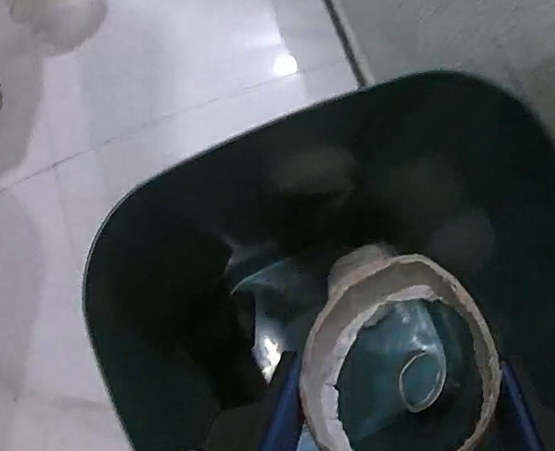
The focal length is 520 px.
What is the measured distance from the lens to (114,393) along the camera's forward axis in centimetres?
19.2

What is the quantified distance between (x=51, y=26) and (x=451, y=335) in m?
0.56

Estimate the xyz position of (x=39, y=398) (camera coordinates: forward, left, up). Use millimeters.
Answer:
(469, 252, -170)

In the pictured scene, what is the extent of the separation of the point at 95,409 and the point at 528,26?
1.579 ft

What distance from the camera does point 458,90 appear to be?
22.4 cm

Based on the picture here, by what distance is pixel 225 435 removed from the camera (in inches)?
3.58

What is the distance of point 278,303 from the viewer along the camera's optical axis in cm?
44.0

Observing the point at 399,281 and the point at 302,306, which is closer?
the point at 399,281

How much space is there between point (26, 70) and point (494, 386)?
597 mm

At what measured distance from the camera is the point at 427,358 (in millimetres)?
455

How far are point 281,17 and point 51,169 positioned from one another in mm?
298

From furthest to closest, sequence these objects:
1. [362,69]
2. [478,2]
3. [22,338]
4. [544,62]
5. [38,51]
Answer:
[38,51], [22,338], [362,69], [478,2], [544,62]

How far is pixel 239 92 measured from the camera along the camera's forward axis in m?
0.53

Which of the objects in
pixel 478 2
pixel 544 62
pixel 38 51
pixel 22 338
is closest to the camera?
pixel 544 62

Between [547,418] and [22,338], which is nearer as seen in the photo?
[547,418]

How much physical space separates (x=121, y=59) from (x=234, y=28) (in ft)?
0.42

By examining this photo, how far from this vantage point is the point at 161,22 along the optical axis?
1.785ft

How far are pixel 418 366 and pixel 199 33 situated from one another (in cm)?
41.5

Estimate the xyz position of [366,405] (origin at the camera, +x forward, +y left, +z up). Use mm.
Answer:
(447, -77, -165)

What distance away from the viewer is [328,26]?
54.0cm

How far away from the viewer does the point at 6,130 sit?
0.52 m

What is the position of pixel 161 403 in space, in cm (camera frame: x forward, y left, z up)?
(23.0, 5.8, -8.2)

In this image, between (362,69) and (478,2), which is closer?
(478,2)
